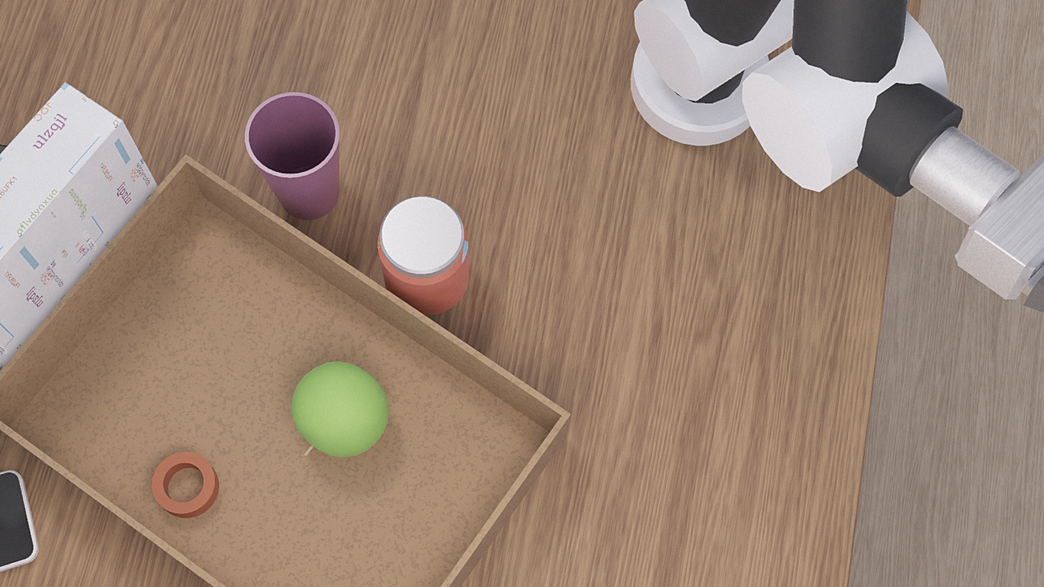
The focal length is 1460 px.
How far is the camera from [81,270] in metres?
1.154

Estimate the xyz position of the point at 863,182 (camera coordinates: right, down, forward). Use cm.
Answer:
(29.9, -9.8, 127.5)

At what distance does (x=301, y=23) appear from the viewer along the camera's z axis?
1.316m

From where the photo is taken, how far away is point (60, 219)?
107.7 cm

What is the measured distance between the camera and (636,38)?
1.318m

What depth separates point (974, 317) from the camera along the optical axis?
6.451 ft

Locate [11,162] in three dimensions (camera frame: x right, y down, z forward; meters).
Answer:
(-0.371, -0.095, 1.059)

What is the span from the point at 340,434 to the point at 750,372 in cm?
34.6

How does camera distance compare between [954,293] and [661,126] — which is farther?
[954,293]

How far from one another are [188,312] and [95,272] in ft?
0.303

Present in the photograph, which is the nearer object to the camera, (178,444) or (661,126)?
(178,444)

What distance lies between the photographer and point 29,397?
118.4 centimetres

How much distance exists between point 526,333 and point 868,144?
38.3 cm

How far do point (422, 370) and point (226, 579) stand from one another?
228 mm

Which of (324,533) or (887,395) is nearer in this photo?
(324,533)

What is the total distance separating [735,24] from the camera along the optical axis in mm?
1115

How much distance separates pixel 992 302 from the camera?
6.478 feet
